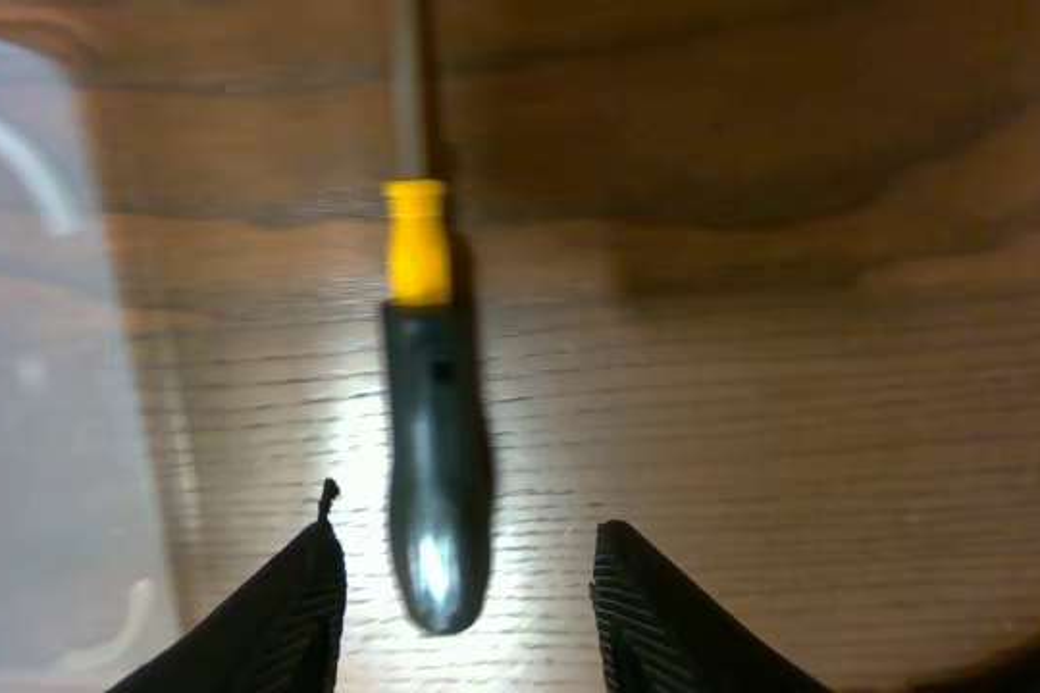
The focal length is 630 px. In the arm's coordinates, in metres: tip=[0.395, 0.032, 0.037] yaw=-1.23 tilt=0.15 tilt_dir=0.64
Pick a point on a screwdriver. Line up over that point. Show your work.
Screwdriver: at (440, 468)
Spot straight below the gripper: (474, 461)
Error right in the picture ≈ -0.008 m
Error up in the picture ≈ 0.000 m
Picture right, in the arm's axes = (cos(yaw), sin(yaw)) = (cos(-1.23), sin(-1.23)) = (0.334, -0.942)
Picture up, in the arm's axes = (-sin(yaw), cos(yaw)) = (0.942, 0.334)
Move = error right × picture right + error up × picture up = -0.008 × (0.334, -0.942) + 0.000 × (0.942, 0.334) = (-0.003, 0.008) m
Goal = tip + move = (0.395, 0.032) + (-0.003, 0.008) = (0.392, 0.040) m
Length of the move = √((-0.003)² + 0.008²) = 0.009 m
Lined up to begin with (within 0.02 m)? 0.009 < 0.02, so yes
